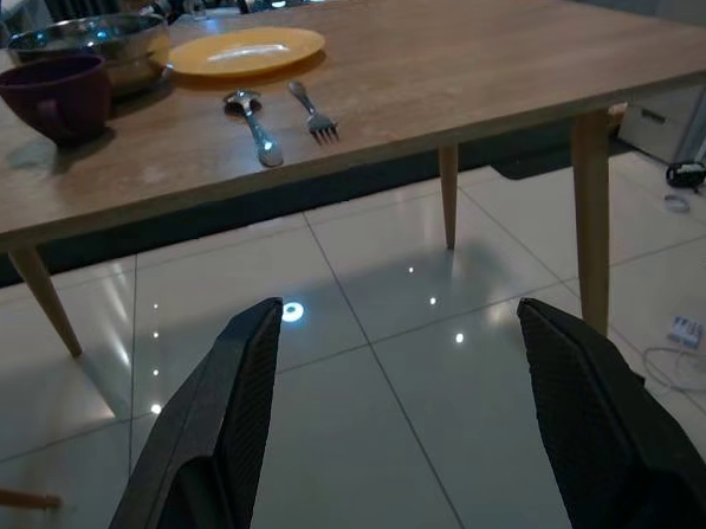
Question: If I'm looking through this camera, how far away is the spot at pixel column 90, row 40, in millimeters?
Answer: 558 millimeters

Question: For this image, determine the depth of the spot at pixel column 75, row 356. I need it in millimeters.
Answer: 1087 millimeters

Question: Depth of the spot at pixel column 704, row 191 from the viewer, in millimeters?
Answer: 1490 millimeters

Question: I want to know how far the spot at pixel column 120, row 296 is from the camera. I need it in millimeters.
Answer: 1234 millimeters

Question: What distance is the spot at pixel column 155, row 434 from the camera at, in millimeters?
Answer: 72 millimeters

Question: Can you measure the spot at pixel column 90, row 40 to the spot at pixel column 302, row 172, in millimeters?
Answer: 369 millimeters

